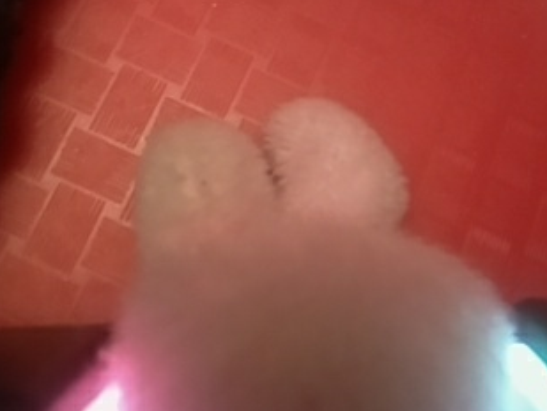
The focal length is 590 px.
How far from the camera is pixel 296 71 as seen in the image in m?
0.078

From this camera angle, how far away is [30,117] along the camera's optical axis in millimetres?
72

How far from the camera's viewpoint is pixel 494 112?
0.269 ft

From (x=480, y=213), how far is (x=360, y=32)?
3.0cm

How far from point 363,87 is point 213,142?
0.023 metres

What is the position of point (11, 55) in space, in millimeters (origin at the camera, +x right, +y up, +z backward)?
(-32, 18, -69)

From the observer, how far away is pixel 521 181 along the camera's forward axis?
82 mm

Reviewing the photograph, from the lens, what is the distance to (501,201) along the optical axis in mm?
81

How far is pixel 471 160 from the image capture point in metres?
0.081

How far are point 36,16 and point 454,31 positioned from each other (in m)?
0.057

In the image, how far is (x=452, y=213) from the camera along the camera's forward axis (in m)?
0.080

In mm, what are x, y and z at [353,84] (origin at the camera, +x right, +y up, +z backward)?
(11, 16, -79)

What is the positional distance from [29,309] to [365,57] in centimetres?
5.3

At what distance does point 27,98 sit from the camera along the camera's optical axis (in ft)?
0.235

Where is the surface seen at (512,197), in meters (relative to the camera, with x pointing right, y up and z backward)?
(0.034, 0.001, -0.081)

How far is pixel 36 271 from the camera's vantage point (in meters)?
0.070
